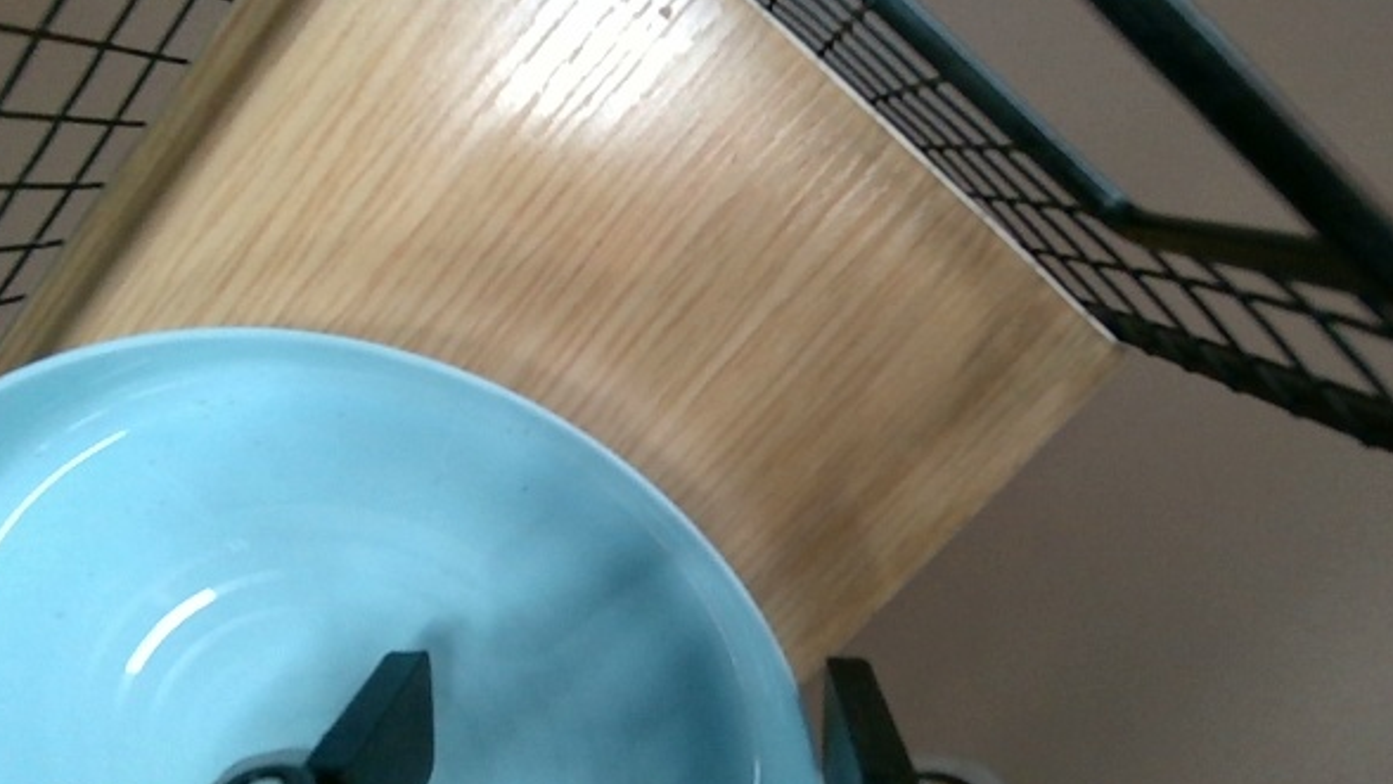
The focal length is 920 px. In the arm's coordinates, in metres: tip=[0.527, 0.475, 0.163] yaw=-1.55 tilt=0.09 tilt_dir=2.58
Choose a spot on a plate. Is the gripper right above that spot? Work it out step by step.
Plate: pixel (190, 527)
Going straight down, the gripper lands at: (634, 691)
Offset right in the picture ≈ -0.076 m
Offset up in the picture ≈ 0.033 m
Picture right, in the arm's axes = (cos(yaw), sin(yaw)) = (cos(-1.55), sin(-1.55)) = (0.021, -1.000)
Picture up, in the arm's axes = (-sin(yaw), cos(yaw)) = (1.000, 0.021)
Move = offset right * picture right + offset up * picture up = -0.076 * (0.021, -1.000) + 0.033 * (1.000, 0.021) = (0.031, 0.077) m
New position = tip + move = (0.527, 0.475) + (0.031, 0.077) = (0.558, 0.552) m
Distance to move = sqrt(0.031^2 + 0.077^2) = 0.083 m
Lined up (within 0.02 m)? 0.083 >= 0.02, so no
